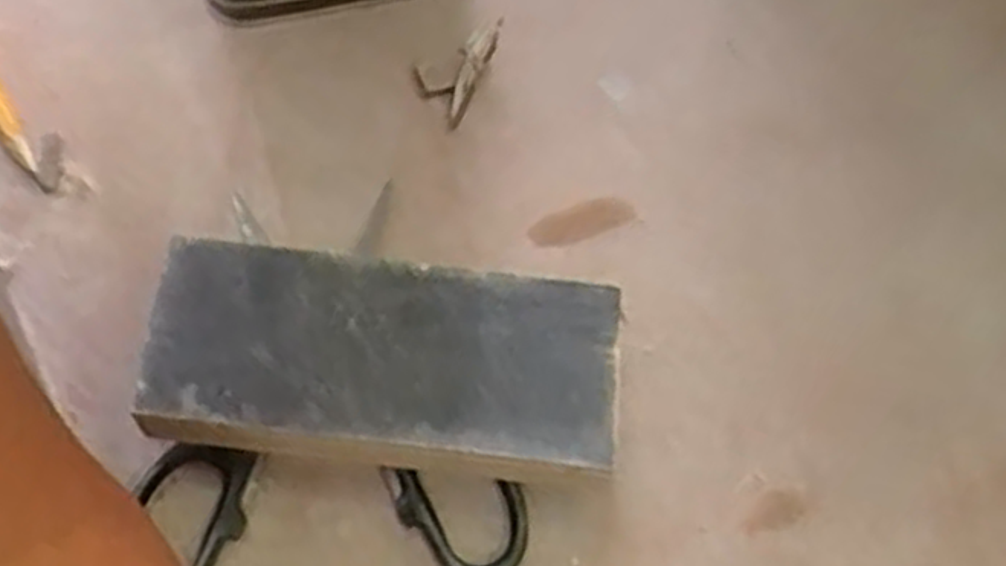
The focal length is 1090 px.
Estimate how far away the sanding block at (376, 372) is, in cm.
29.6
